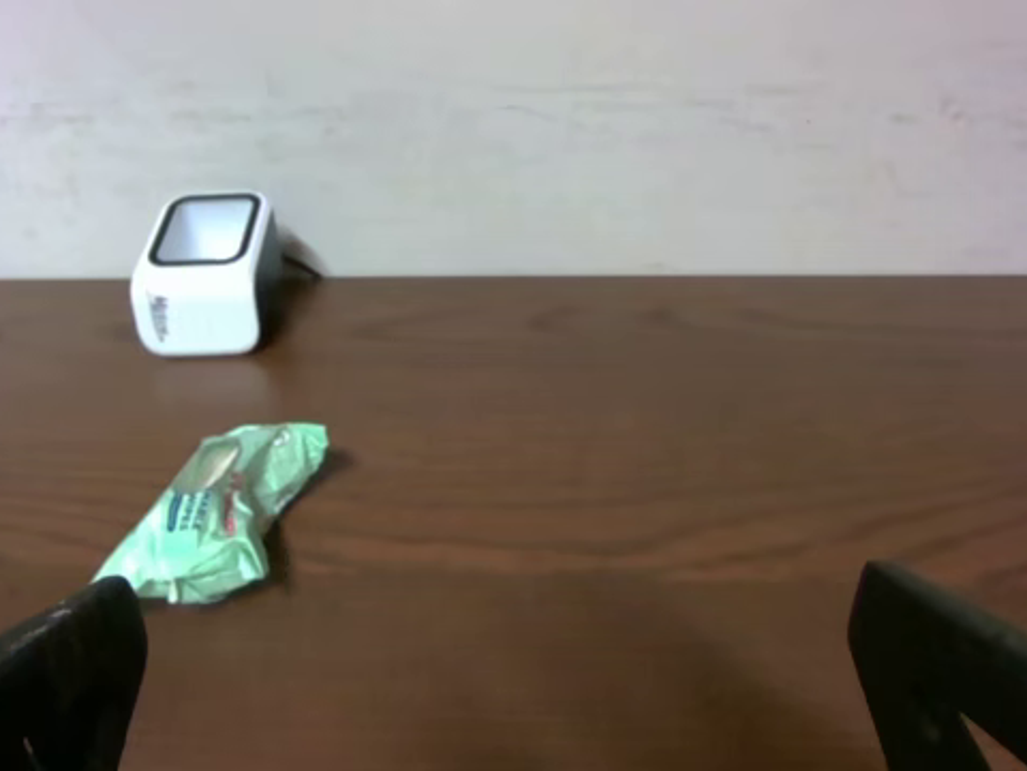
Can you estimate how long the mint-green packet is? -> 10.4 cm
How far is the white barcode scanner @ column 206, row 270 located from the mint-green packet @ column 193, row 555? -> 25.3 cm
How far away does the white barcode scanner sit from the point where this was shot? -> 48.2 cm
